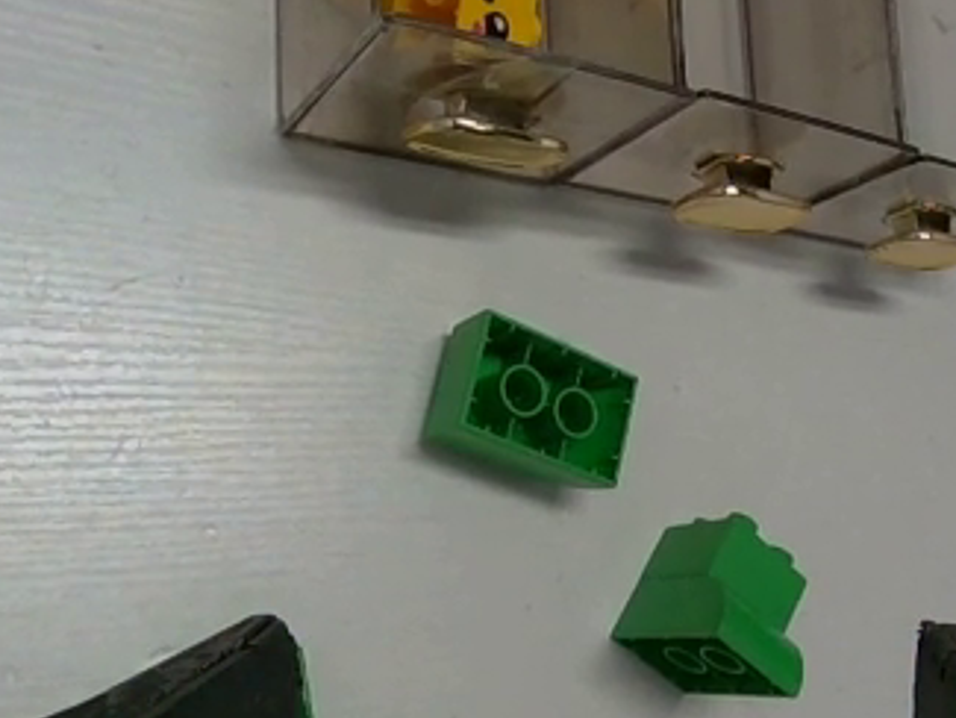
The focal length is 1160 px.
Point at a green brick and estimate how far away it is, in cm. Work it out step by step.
Location: (533, 398)
Edge pixels: (437, 372), (628, 432)
Size in pixels = sqrt((628 - 437)^2 + (432 - 372)^2) = 200 px
True size: about 5.3 cm
Depth = focal length * true size / size in pixels = 1160 * 5.3 / 200 = 30.7 cm
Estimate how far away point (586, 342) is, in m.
0.33
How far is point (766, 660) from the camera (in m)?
0.30
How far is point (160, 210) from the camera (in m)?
0.26
